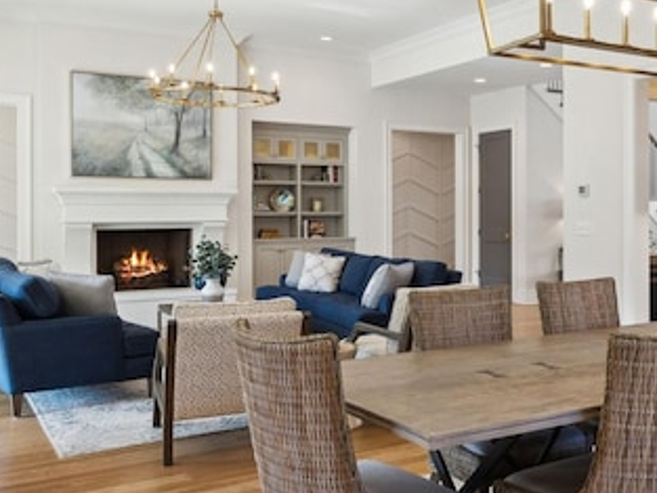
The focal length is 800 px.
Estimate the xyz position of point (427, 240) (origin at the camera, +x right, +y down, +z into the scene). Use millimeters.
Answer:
(1302, -84, 10452)

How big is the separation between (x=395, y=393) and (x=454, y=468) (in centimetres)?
65

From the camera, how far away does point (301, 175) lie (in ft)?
32.5

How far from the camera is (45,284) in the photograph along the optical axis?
16.9ft

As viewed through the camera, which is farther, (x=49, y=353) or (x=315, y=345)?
(x=49, y=353)

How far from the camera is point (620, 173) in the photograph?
5.93 metres

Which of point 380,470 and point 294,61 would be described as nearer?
point 380,470

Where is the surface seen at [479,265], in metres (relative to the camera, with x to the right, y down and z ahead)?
(2.02, 0.25, 10.52)

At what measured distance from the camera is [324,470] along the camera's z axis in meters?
2.00

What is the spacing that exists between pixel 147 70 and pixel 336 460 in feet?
23.6

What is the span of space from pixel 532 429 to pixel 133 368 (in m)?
3.63

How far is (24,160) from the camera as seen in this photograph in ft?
26.8

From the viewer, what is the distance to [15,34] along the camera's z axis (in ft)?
26.7

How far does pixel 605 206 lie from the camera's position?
240 inches

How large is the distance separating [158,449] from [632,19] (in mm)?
4422

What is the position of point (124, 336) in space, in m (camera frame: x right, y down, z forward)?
(-1.23, 0.55, 5.25)

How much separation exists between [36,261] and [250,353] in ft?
20.7

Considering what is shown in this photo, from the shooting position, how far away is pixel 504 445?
247 centimetres

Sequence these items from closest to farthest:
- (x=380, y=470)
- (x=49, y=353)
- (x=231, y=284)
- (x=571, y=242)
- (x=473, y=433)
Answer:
(x=473, y=433) → (x=380, y=470) → (x=49, y=353) → (x=571, y=242) → (x=231, y=284)

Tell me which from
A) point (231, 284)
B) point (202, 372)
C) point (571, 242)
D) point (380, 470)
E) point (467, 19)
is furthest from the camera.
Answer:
point (231, 284)

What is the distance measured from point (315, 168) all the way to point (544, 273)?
10.4 ft

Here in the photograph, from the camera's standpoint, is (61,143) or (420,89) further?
(420,89)

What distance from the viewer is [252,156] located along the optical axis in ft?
31.2
